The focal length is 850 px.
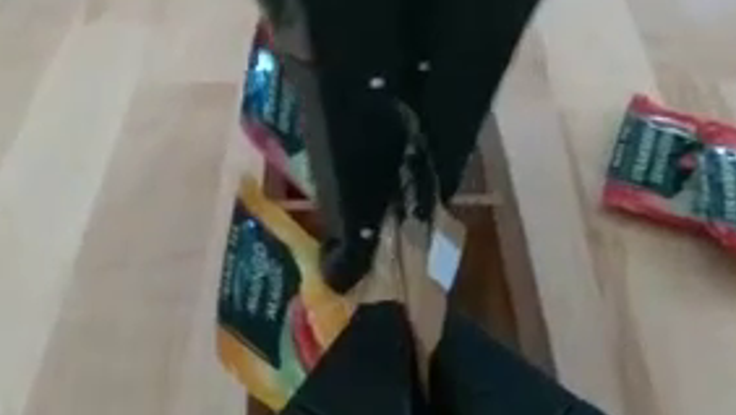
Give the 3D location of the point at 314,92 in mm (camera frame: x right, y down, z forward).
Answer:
(-7, -15, 110)

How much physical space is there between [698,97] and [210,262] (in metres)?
0.22

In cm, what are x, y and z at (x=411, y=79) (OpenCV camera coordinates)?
(0.6, -1.7, 11.4)

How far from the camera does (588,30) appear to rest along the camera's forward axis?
1.341 ft

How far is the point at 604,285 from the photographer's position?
0.974 feet

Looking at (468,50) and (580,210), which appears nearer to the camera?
(468,50)

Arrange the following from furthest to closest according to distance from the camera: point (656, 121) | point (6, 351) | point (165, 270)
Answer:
point (656, 121), point (165, 270), point (6, 351)

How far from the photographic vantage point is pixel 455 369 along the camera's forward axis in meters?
0.08

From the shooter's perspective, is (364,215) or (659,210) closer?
(364,215)

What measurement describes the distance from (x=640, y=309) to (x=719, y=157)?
0.07 metres

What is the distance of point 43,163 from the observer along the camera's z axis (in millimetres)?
341

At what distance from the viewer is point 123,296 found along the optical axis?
292 millimetres

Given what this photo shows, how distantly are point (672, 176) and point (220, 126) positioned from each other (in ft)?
0.59

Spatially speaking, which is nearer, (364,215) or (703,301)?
(364,215)

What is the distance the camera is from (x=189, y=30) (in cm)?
41.0

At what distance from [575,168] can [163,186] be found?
16.3 centimetres

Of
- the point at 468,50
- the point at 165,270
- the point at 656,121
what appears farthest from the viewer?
the point at 656,121

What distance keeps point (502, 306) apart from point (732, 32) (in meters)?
0.24

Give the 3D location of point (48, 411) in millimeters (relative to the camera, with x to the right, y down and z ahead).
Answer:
(-100, 63, 259)

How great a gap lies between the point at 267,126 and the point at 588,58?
19.6 cm

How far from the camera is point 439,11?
0.11m

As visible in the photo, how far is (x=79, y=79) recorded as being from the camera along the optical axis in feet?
1.25

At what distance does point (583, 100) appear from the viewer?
37.1cm
